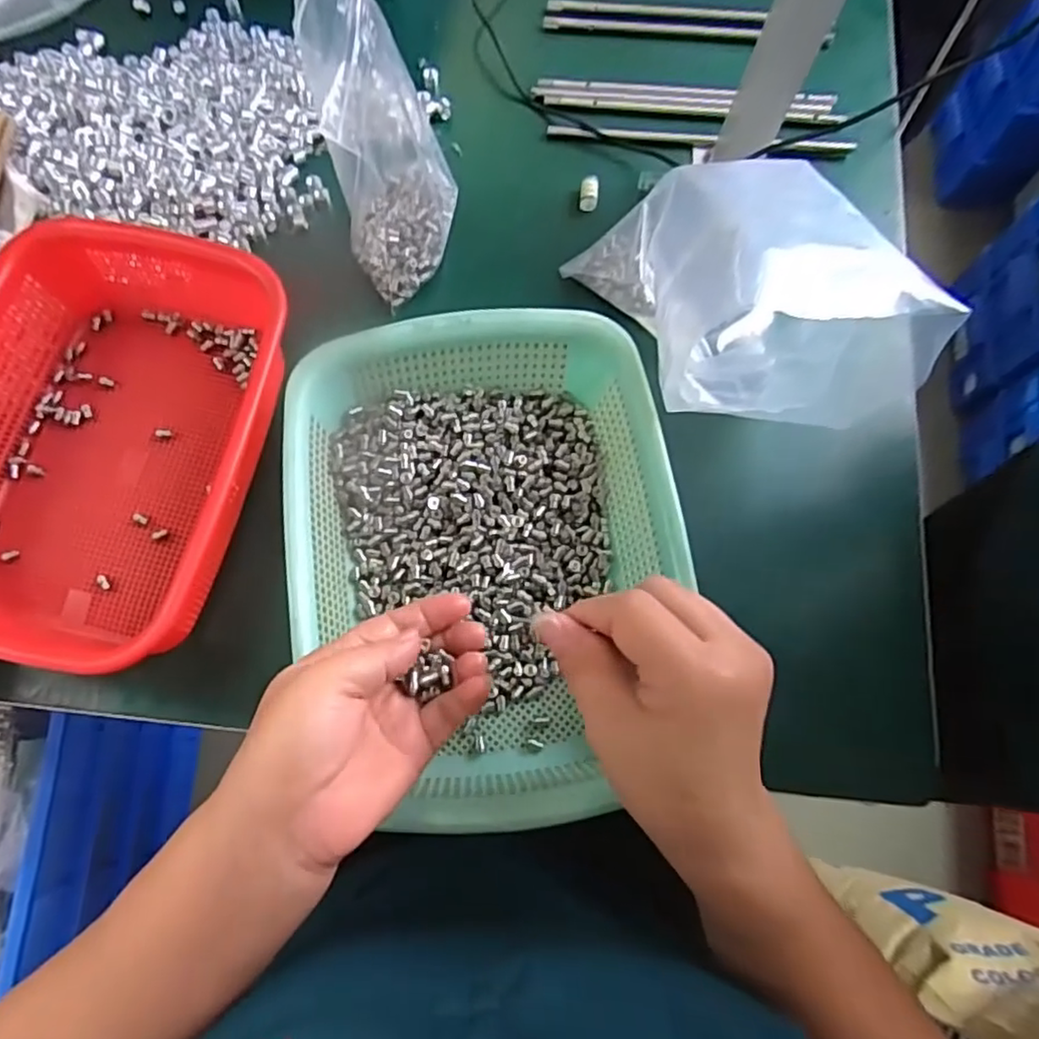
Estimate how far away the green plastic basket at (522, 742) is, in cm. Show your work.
Edge pixels: (486, 310), (486, 833)
Actual span ≈ 32.4 cm
Apparent span = 833 - 310 = 523 px
Focal length ≈ 640 px
Distance from the camera = focal length × actual span / apparent span = 640 × 32.4 / 523 = 39.6 cm
